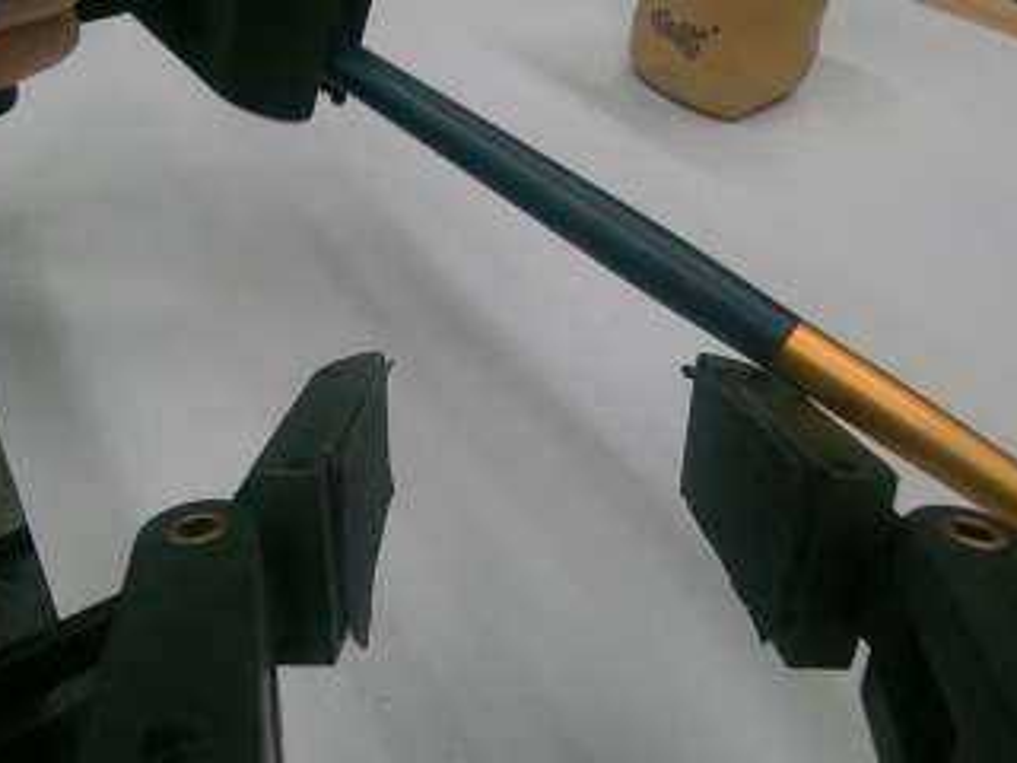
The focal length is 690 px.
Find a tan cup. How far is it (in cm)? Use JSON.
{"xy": [719, 52], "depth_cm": 29.3}
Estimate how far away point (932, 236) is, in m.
0.26
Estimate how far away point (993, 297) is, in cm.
24.0
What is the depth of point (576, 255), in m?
0.26
